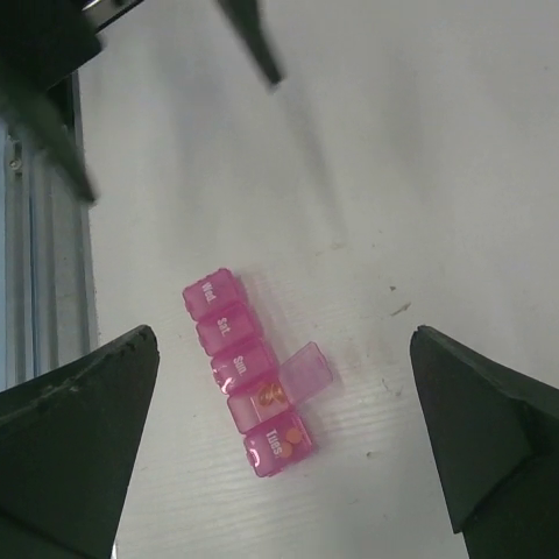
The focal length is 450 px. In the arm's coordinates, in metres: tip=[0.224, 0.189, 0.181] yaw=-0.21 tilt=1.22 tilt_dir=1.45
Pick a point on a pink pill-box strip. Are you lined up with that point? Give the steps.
Pink pill-box strip: pixel (266, 390)
Spot straight below the gripper: (347, 387)
Offset right in the image ≈ -0.052 m
Offset up in the image ≈ -0.003 m
Image right, in the arm's axes = (cos(yaw), sin(yaw)) = (cos(-0.21), sin(-0.21)) = (0.978, -0.208)
Image up, in the arm's axes = (-sin(yaw), cos(yaw)) = (0.208, 0.978)
Move = offset right · image right + offset up · image up = -0.052 · (0.978, -0.208) + (-0.003) · (0.208, 0.978) = (-0.051, 0.008) m
Target = tip + move = (0.224, 0.189) + (-0.051, 0.008) = (0.173, 0.197) m
Distance to move = √((-0.051)² + 0.008²) = 0.052 m
Lined up (within 0.02 m)? 0.052 ≥ 0.02, so no
